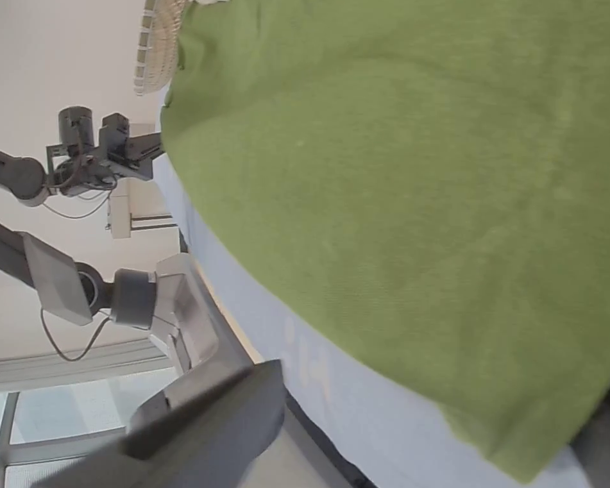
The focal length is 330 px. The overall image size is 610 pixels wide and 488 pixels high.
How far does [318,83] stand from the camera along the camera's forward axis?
0.418 ft

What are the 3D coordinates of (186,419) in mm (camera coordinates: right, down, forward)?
(-29, 41, 75)

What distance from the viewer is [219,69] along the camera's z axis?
259 mm

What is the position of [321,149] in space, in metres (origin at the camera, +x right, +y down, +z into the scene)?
(0.006, -0.037, 0.129)

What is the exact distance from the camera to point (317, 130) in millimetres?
131

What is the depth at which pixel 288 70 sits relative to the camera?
0.508 ft

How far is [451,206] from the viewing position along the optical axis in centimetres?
8.4

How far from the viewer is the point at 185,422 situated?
7.4 centimetres

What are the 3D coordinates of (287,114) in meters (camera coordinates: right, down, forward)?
(-0.010, -0.059, 0.149)

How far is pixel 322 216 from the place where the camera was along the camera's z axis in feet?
0.433

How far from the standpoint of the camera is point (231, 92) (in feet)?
0.759

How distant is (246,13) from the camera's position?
20.9cm
